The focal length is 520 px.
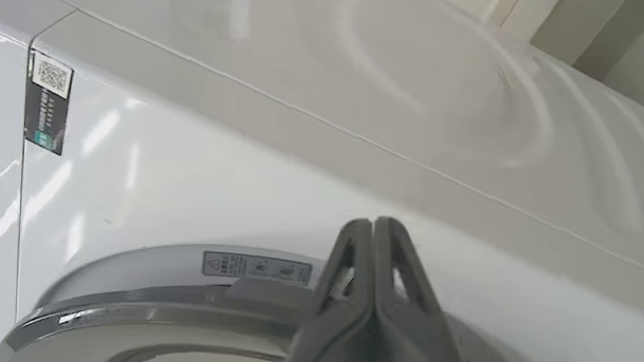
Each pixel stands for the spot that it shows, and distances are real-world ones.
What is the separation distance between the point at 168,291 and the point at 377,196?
143 millimetres

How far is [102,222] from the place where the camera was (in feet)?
1.104

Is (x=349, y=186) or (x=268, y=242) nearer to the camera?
(x=349, y=186)

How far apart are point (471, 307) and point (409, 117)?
5.04 inches

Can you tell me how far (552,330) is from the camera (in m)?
0.329

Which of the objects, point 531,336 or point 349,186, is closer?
point 349,186

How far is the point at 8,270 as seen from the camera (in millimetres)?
402

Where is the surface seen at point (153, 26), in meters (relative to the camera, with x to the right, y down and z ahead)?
(-0.100, -0.092, 0.312)

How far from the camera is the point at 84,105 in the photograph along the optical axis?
0.912 feet

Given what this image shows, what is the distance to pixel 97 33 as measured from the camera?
0.289m

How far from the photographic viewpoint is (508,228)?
1.002ft

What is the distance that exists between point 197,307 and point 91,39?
0.522ft

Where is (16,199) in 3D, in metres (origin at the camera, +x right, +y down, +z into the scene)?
(-0.195, 0.012, 0.345)

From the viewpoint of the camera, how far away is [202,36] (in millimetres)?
322

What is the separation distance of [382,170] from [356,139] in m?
0.025

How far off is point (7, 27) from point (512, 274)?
305mm

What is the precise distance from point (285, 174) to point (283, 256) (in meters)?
0.068

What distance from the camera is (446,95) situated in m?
0.388

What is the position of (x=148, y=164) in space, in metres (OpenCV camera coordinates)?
(-0.095, -0.009, 0.293)

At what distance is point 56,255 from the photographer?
1.230 ft
